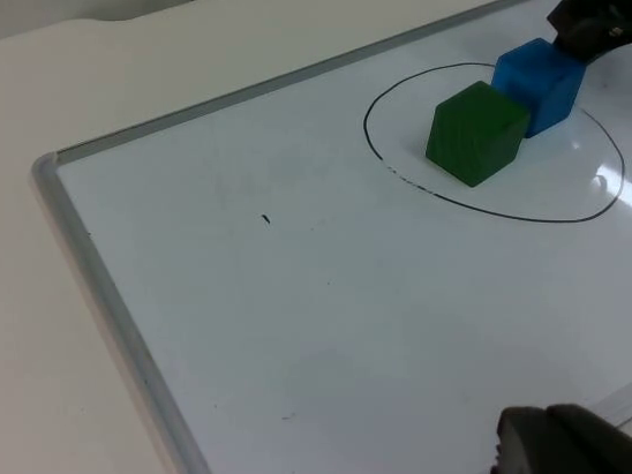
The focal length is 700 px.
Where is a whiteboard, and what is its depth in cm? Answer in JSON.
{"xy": [340, 309], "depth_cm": 47.1}
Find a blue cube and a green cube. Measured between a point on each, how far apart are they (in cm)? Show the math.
Blue cube: pixel (535, 75), depth ~ 54.9 cm
Green cube: pixel (479, 127), depth ~ 51.2 cm
Difference across the image ~ 7.1 cm
Depth difference = 54.9 - 51.2 = 3.7 cm
Distance = sqrt(difference across the image**2 + depth difference**2) = sqrt(7.1**2 + 3.7**2) = 8.0 cm
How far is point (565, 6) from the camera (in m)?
0.530
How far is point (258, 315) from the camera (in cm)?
46.9
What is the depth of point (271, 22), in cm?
70.7
